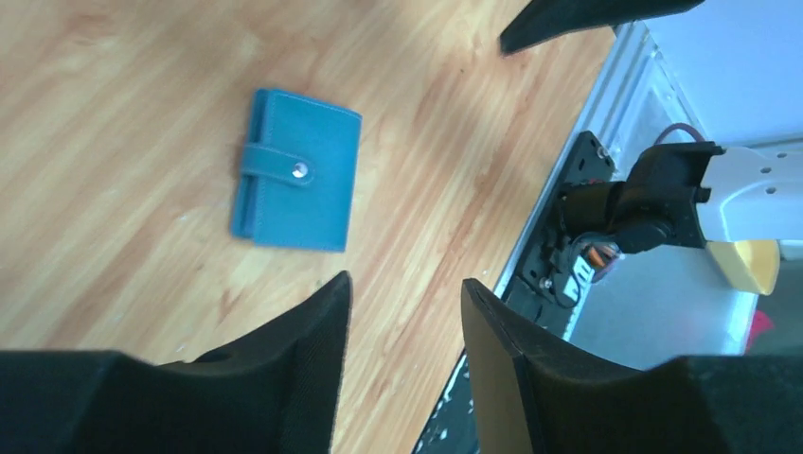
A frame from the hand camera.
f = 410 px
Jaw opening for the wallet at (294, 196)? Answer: about 7.9 cm
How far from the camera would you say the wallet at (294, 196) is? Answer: about 27.6 cm
